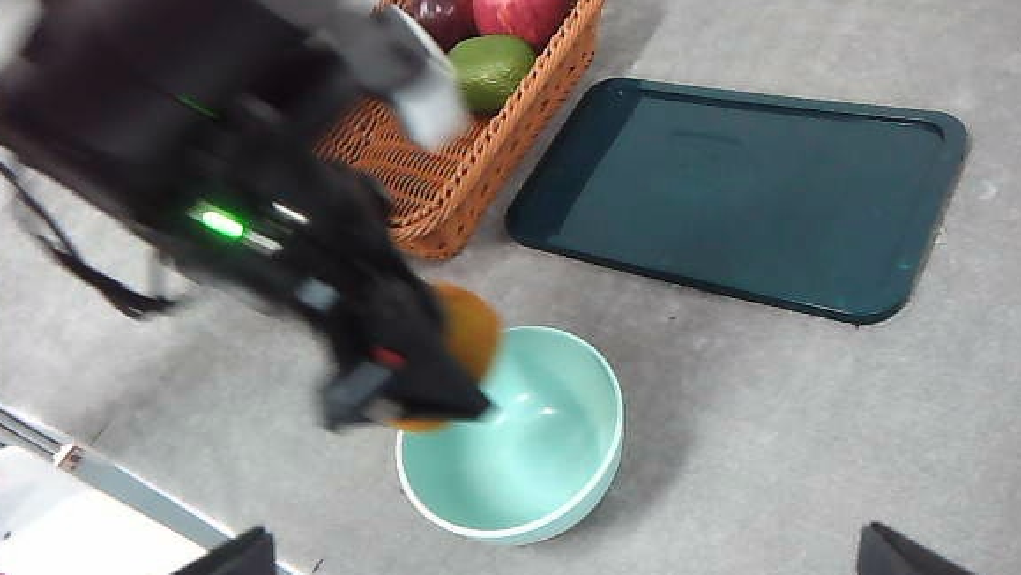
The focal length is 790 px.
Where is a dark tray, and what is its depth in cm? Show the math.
Location: (746, 194)
Edge pixels: (553, 142), (937, 227)
Size in pixels = √((937 − 553)² + (227 − 142)²) = 393 px
Physical size ≈ 26.9 cm
Depth = focal length × physical size / size in pixels = 790 × 26.9 / 393 = 54.1 cm
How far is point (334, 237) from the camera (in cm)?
28.5
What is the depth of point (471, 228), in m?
0.557
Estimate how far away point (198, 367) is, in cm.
56.3
